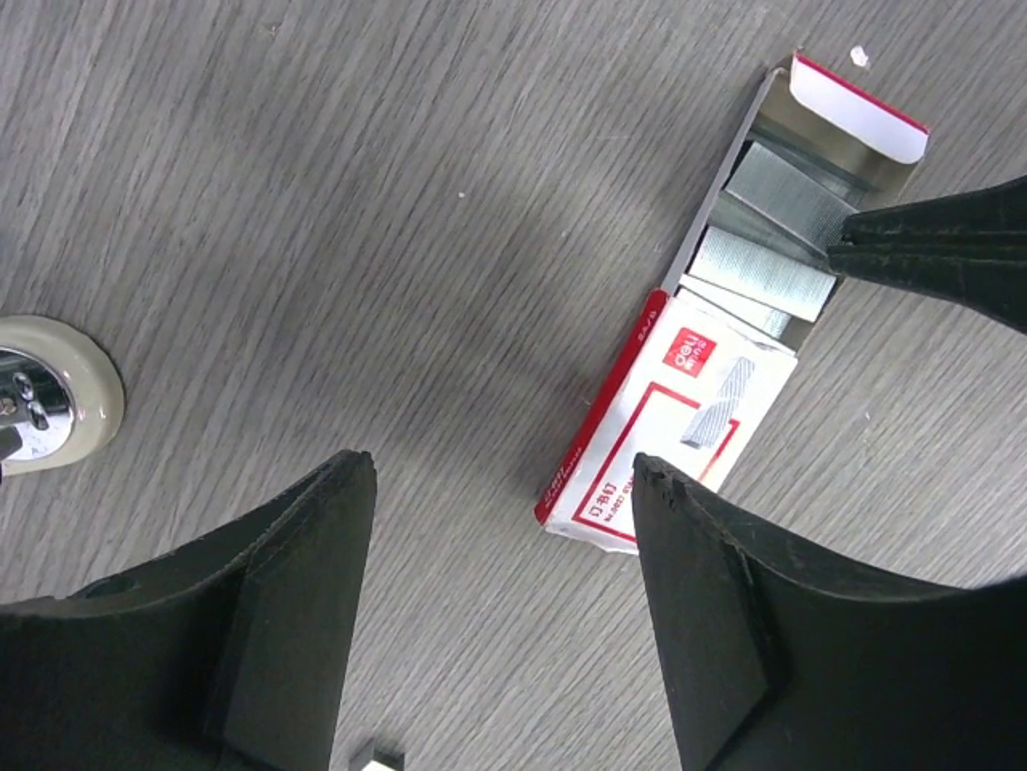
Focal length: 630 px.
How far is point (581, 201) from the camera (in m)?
0.149
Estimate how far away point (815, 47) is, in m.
0.141
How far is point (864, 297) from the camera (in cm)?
16.3
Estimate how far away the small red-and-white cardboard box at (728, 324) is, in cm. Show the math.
True span: about 3.8 cm
Edges: (662, 286), (794, 362)
Span in pixels = sqrt((794 - 662)^2 + (362 - 286)^2) = 152 px
Depth = focal length * true span / span in pixels = 630 * 3.8 / 152 = 15.8 cm
